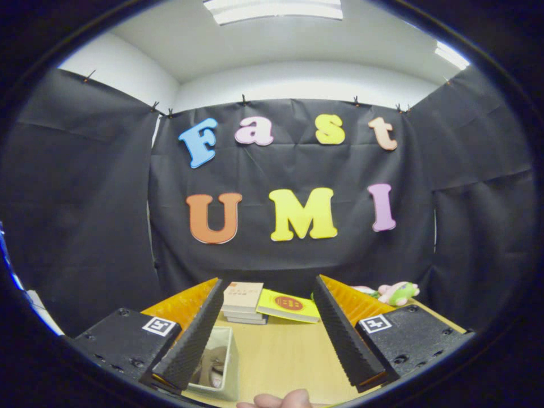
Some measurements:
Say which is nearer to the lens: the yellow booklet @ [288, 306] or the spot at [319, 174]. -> The yellow booklet @ [288, 306].
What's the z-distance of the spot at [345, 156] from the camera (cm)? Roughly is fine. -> Approx. 99 centimetres.
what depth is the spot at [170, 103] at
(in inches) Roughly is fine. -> Approx. 61 inches.
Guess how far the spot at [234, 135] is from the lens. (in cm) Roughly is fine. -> Approx. 107 centimetres.
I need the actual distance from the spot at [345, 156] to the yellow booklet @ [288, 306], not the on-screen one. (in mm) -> Approx. 934 millimetres.
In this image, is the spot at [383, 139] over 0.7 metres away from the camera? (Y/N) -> Y.
